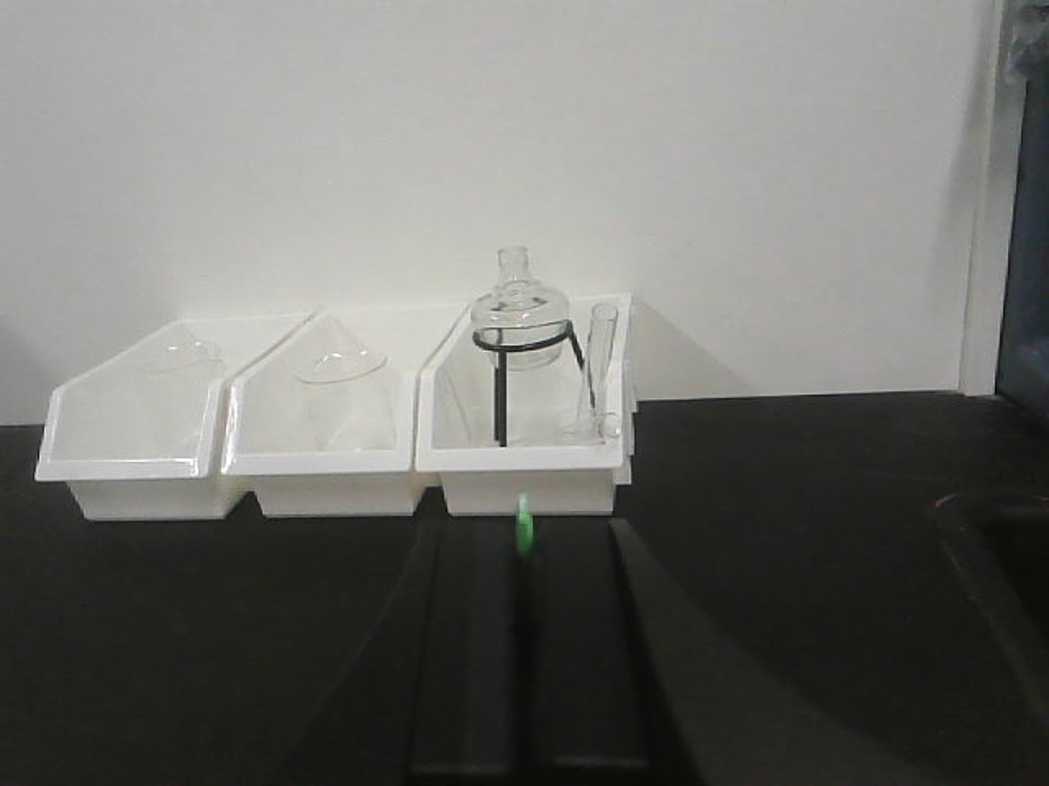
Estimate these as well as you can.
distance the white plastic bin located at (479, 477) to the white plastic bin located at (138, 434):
13.7 inches
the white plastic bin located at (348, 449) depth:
26.2 inches
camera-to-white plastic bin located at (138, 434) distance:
29.5 inches
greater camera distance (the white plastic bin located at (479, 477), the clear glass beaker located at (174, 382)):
the clear glass beaker
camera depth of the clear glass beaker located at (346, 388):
25.9 inches
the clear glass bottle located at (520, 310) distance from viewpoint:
24.1 inches
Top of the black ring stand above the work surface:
4.9 inches
